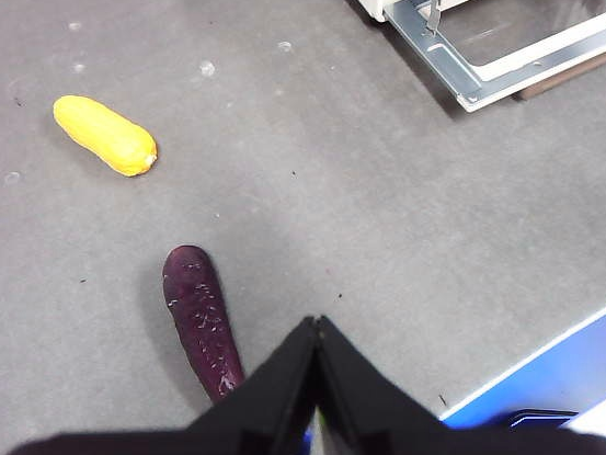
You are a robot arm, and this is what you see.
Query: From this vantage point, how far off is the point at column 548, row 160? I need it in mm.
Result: 472 millimeters
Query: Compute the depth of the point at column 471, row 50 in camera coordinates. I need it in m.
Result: 0.534 meters
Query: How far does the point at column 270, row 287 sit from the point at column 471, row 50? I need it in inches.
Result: 13.2 inches
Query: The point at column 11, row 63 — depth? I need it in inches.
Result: 23.5 inches
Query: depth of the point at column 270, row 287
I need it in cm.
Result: 44.1 centimeters
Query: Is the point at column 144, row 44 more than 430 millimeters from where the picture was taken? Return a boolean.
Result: true
